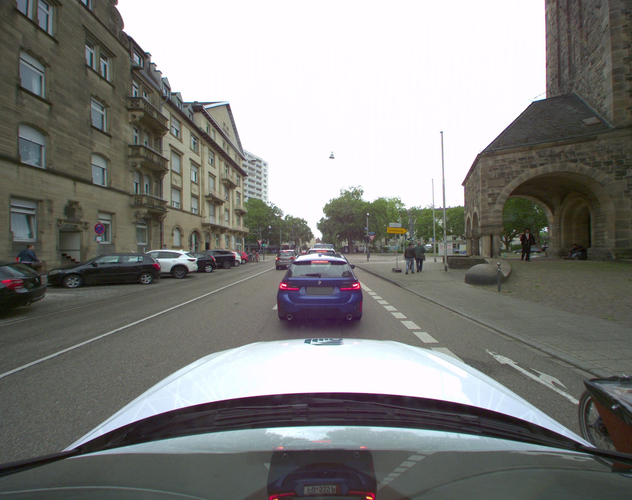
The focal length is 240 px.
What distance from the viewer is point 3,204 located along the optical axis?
10640 mm

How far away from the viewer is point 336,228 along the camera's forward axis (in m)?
69.0

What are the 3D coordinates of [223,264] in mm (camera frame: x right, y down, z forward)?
(-8402, 1363, 20594)

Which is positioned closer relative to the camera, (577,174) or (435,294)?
(435,294)

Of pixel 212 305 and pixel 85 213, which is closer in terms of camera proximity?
pixel 212 305

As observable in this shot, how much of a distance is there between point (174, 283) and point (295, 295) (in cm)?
1063

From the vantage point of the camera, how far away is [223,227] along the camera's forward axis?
32.5 meters

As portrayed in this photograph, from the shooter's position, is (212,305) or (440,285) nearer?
(212,305)

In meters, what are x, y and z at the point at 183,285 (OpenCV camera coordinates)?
(-6.66, 1.77, 11.49)

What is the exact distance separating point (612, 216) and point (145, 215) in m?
29.7

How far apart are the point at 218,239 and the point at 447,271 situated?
97.5ft

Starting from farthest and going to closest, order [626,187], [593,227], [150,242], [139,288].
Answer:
[150,242] > [593,227] > [626,187] > [139,288]

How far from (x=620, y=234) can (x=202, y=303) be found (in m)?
18.8

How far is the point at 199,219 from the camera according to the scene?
28.0 m

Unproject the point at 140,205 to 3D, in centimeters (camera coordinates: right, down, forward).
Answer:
(-1359, -322, 1784)

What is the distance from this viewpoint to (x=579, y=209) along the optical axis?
49.4 feet

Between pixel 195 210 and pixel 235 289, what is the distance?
22.2 metres

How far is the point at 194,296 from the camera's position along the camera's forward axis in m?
8.39

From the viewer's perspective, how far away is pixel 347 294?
447 centimetres

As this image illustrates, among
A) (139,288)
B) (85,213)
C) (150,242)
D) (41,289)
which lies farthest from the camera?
(150,242)

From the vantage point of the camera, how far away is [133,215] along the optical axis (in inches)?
702

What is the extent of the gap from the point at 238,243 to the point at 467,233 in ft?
114

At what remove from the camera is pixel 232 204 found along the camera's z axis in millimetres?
38608
